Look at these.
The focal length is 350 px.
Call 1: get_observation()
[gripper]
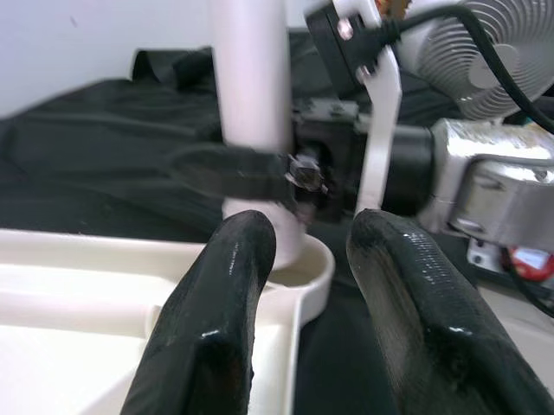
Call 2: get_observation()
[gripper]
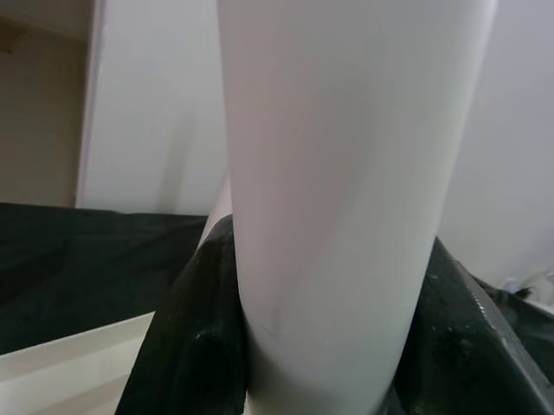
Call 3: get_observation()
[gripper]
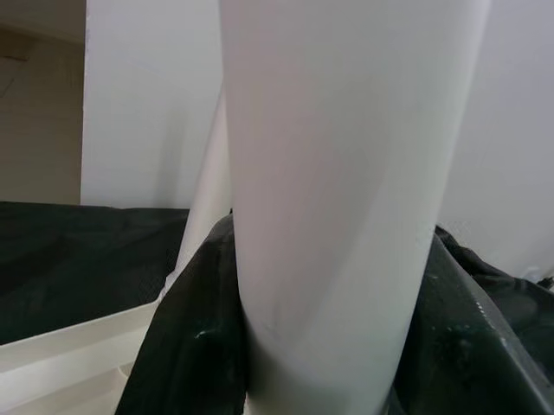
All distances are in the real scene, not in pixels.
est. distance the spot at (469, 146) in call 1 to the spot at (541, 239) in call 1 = 5.9 centimetres
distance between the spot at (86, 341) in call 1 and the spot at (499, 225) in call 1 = 23.0 centimetres
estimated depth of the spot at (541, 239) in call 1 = 16.9 centimetres
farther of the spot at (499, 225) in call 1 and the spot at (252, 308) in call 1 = the spot at (499, 225) in call 1
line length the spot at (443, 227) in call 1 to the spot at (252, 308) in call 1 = 14.7 centimetres
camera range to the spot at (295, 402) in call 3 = 6.2 centimetres
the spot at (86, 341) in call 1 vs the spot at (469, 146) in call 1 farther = the spot at (86, 341) in call 1
